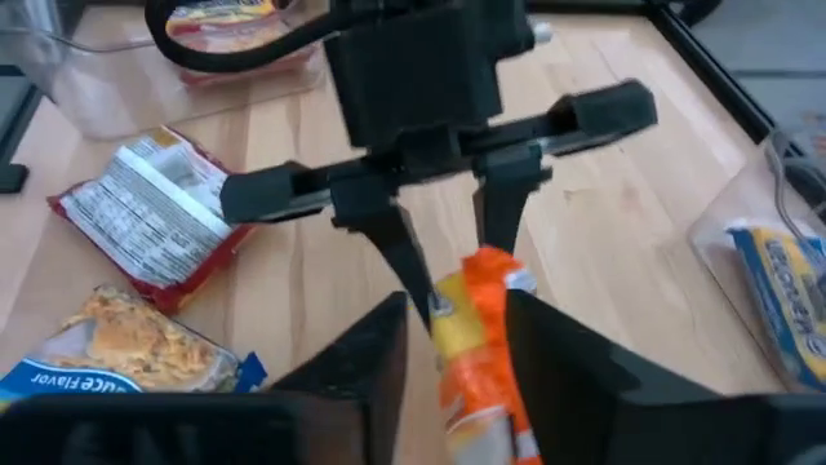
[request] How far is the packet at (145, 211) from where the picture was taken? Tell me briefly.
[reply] Depth: 27.7 centimetres.
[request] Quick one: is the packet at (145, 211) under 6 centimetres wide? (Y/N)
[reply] N.
